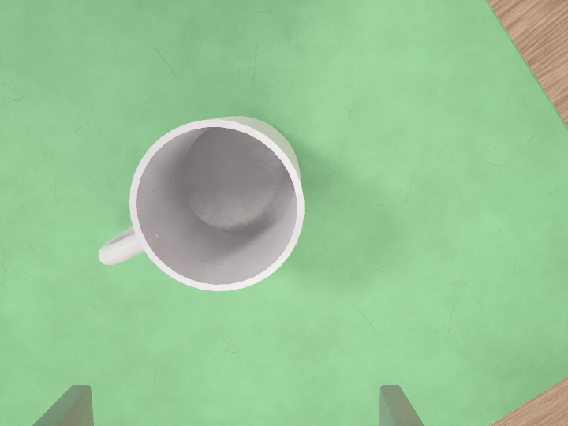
In the wrist-mounted camera's picture, how far above or below the tool's aim does the mug at (214, 204) appear? A rough figure will do.
Up by 1 centimetre.
Does the mug at (214, 204) sit on the left-hand side of the gripper in this picture? True or false?
True.
Relative to the gripper, how far over to the left or right is the spot at pixel (114, 98)? A rough figure will do.
Left by 9 centimetres.
Across and up/down, how far is the spot at pixel (461, 132) from where the TCP is pointing? A rough figure will do.
Right by 12 centimetres / up by 6 centimetres.
